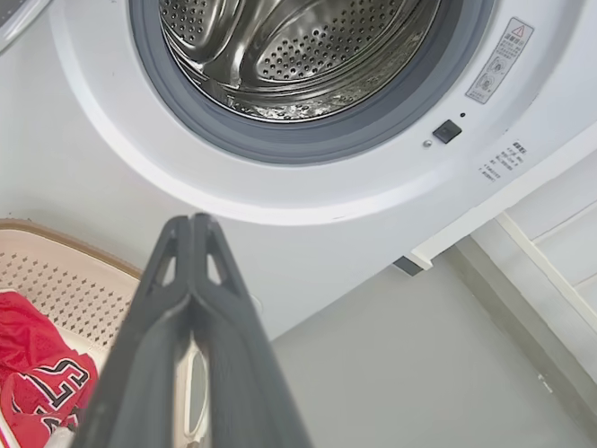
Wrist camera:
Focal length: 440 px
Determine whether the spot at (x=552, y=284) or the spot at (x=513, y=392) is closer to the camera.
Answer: the spot at (x=513, y=392)
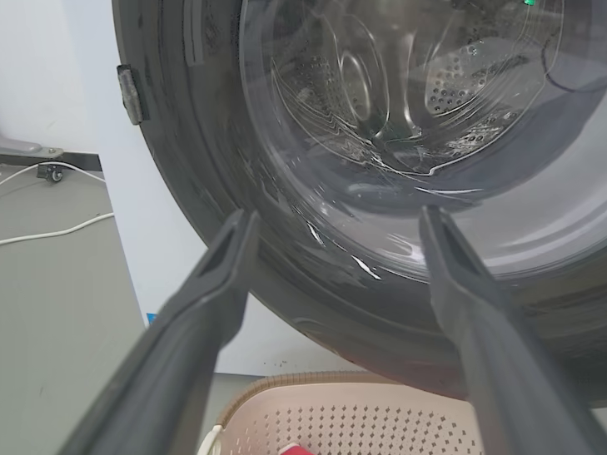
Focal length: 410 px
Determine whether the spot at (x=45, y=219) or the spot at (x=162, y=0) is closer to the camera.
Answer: the spot at (x=162, y=0)
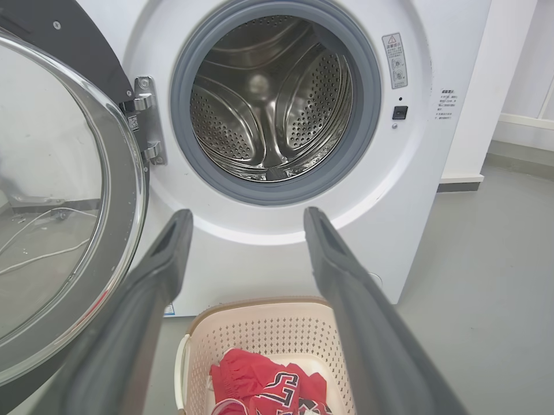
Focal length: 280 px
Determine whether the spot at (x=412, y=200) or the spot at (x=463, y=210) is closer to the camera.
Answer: the spot at (x=412, y=200)
